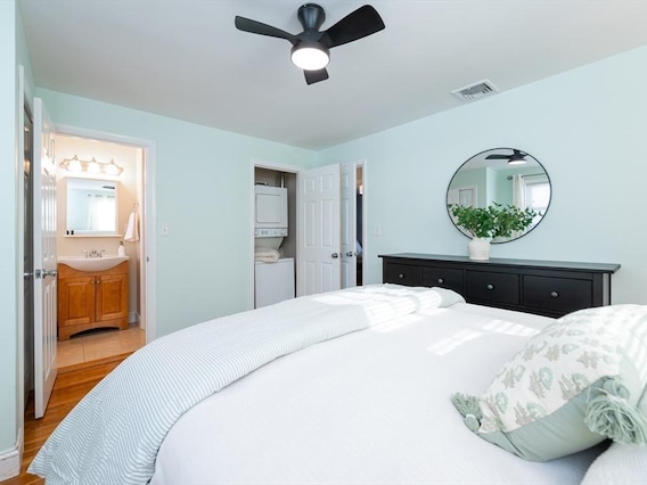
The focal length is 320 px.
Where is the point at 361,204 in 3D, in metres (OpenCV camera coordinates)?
(0.47, -0.47, 3.96)

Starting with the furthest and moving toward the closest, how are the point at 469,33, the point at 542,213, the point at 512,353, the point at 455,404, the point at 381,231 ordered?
the point at 381,231 → the point at 542,213 → the point at 469,33 → the point at 512,353 → the point at 455,404

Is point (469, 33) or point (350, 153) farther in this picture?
point (350, 153)

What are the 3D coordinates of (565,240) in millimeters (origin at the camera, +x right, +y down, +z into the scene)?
(1745, -13, 2338)

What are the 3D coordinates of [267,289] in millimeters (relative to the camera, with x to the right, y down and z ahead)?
(-715, 597, 4055)

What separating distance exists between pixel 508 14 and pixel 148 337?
3596 mm

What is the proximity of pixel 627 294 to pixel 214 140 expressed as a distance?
3679 mm

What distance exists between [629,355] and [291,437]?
0.70m

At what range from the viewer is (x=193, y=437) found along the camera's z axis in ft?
2.36

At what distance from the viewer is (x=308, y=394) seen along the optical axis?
2.69 feet

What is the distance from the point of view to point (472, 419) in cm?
70

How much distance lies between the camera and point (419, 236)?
3.18 metres

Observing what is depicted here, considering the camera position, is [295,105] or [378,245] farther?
[378,245]

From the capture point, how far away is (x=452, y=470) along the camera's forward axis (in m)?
0.57

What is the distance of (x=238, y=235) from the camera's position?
362 centimetres

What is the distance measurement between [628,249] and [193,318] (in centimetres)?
358

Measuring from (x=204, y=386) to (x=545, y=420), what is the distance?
2.51 feet

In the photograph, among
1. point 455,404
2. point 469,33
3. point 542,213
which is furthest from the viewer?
point 542,213

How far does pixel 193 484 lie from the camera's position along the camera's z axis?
0.64m

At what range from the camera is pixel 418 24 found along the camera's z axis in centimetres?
177

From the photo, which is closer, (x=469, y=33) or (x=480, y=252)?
(x=469, y=33)

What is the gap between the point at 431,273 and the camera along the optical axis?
2.62 metres

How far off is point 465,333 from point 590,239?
1.62 metres
